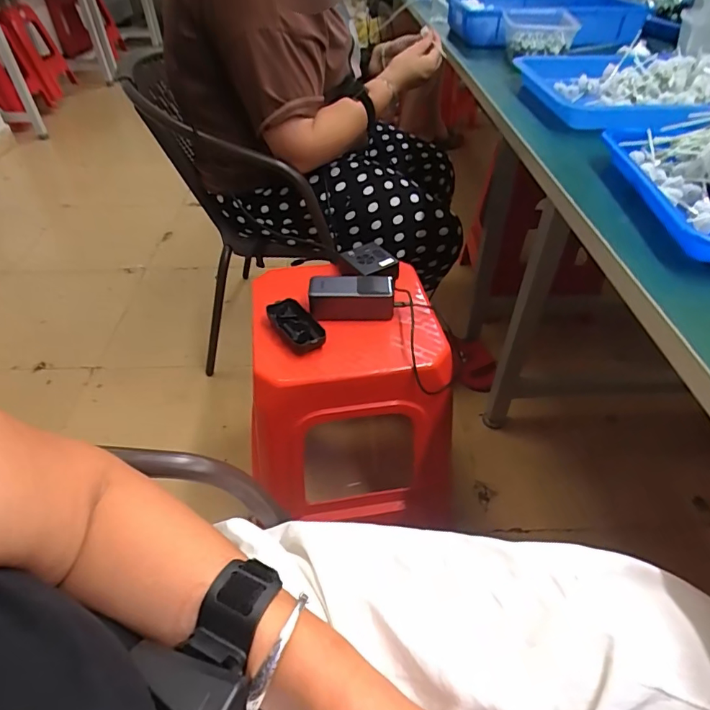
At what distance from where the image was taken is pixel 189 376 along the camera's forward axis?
1.364 metres

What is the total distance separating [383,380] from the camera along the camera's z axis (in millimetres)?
667

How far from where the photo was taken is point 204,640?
257mm

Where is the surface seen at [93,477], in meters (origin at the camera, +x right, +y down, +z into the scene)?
(-0.160, 0.075, 0.287)

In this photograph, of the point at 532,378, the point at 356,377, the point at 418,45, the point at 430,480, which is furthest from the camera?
the point at 532,378

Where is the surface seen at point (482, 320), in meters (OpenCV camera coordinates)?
(0.375, -0.100, 1.381)

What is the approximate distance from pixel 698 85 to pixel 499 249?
1.942 ft

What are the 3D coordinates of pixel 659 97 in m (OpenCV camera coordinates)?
(0.411, -0.348, 0.636)

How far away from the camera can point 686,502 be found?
3.364 feet

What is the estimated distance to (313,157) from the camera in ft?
3.156

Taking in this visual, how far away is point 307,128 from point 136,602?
0.801 metres

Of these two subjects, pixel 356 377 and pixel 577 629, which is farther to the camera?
pixel 356 377

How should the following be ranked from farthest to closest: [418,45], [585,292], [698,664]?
[585,292], [418,45], [698,664]

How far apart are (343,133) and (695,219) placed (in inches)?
27.02

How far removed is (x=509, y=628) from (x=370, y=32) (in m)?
2.605

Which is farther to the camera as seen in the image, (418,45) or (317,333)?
(418,45)

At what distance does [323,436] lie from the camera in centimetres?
116.2

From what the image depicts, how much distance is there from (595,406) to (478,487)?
37.6cm

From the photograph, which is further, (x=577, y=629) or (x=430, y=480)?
(x=430, y=480)

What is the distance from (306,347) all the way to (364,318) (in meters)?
0.118

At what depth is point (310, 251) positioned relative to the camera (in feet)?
3.502

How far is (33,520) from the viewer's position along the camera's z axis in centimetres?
23.6

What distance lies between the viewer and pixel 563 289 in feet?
4.817
